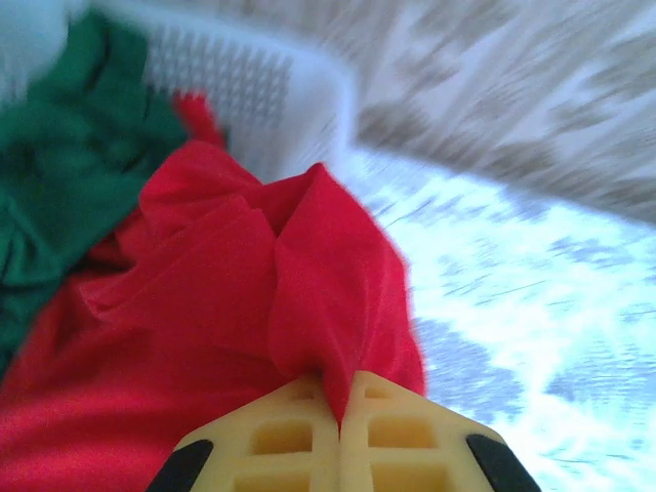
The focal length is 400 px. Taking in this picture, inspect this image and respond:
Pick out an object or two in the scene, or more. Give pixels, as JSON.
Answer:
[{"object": "red shirt", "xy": [257, 277]}]

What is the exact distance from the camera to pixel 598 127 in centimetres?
34.6

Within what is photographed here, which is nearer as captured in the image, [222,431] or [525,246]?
[222,431]

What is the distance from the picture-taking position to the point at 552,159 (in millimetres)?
399

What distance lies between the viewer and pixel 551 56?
0.286 m

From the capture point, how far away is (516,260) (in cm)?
39.9

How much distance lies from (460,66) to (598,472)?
37.3 centimetres

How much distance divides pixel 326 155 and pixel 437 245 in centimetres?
16.3

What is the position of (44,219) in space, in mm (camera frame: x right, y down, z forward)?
(-170, -16, 234)

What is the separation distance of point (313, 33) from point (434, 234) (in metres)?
0.208

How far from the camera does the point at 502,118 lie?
0.354m

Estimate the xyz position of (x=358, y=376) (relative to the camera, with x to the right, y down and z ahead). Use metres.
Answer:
(0.006, 0.029, 0.088)

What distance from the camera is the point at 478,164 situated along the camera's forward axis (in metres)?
0.429

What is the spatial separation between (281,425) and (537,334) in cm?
37.6

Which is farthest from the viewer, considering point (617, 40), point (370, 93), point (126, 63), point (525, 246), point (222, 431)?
point (525, 246)

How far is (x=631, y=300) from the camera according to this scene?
413 millimetres

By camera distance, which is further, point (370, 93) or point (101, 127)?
point (370, 93)

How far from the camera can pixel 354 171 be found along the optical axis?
1.282 feet
